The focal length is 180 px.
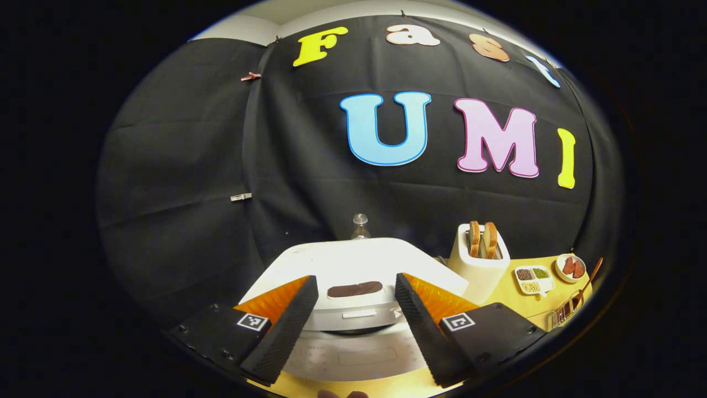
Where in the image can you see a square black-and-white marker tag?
(252, 321)

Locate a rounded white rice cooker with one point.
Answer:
(358, 265)

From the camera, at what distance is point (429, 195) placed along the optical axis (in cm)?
56.7

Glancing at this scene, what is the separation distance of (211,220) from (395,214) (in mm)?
774

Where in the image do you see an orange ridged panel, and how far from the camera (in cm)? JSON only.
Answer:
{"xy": [275, 298], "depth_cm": 10.1}

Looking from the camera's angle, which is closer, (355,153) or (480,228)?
(480,228)

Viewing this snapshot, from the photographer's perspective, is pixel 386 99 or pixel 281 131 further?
pixel 281 131

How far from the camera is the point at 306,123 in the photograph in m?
0.631

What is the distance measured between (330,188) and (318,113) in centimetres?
34.8

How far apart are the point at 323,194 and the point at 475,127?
632 mm

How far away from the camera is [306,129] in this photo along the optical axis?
2.090 ft

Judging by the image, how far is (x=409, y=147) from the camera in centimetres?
54.3

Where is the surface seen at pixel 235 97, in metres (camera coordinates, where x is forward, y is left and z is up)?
(0.572, 0.587, 0.582)

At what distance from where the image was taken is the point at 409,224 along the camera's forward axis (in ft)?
2.021

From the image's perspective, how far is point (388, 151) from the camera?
0.568m

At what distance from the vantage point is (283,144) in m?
0.688

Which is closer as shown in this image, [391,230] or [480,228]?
[480,228]

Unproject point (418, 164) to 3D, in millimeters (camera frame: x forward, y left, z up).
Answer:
(551, -215, 139)

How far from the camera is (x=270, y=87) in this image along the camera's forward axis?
0.628 meters

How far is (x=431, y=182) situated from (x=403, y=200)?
0.394ft
